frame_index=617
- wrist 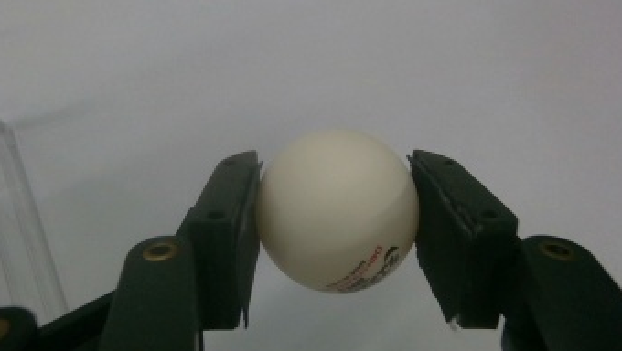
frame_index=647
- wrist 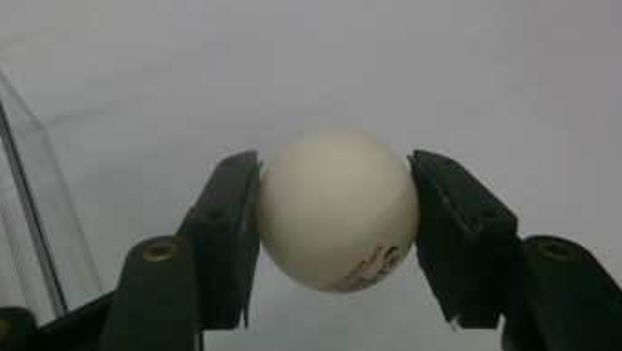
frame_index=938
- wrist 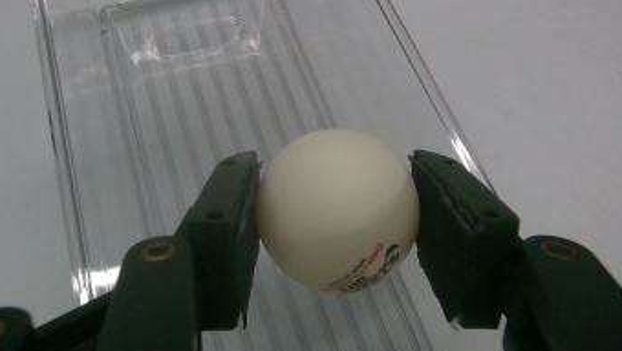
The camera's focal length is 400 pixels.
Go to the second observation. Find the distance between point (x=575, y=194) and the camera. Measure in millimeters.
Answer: The depth is 253 millimetres.
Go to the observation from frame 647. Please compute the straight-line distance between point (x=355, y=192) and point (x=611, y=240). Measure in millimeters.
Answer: About 246 millimetres, straight-line.
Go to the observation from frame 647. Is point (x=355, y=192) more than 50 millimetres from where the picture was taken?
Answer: Yes.
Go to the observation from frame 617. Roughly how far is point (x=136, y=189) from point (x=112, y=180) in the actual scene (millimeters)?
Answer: I'd say 13 millimetres.
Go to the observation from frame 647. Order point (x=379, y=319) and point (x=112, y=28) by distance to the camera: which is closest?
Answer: That would be point (x=379, y=319).
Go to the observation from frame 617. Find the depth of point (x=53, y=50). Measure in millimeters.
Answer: Around 213 millimetres.
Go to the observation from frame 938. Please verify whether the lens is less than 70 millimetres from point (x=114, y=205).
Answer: No.
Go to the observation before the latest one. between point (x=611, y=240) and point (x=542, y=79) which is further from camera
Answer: Point (x=542, y=79), by depth.
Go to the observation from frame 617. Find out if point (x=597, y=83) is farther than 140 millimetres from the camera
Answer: Yes.
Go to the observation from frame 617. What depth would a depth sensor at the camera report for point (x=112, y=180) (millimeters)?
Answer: Roughly 190 millimetres from the viewpoint.
